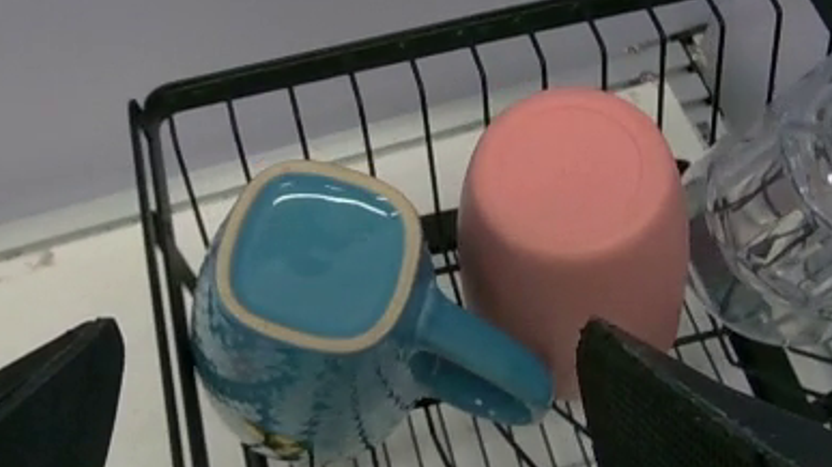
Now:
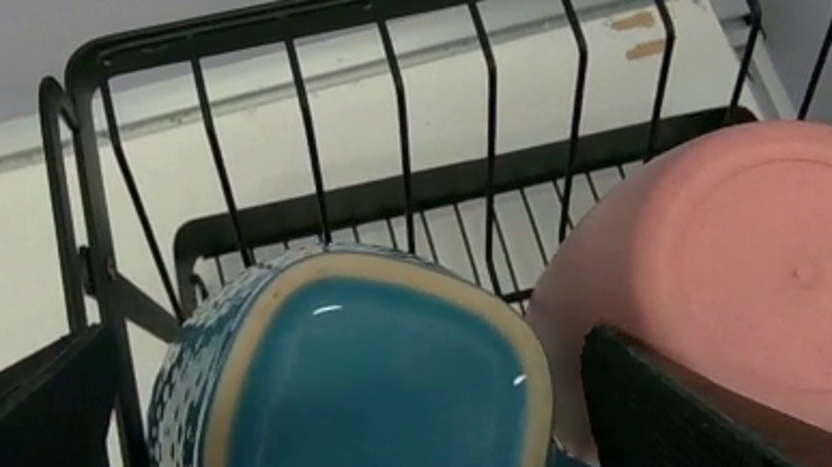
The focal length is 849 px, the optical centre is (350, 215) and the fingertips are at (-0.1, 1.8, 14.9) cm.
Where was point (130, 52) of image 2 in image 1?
[190, 91]
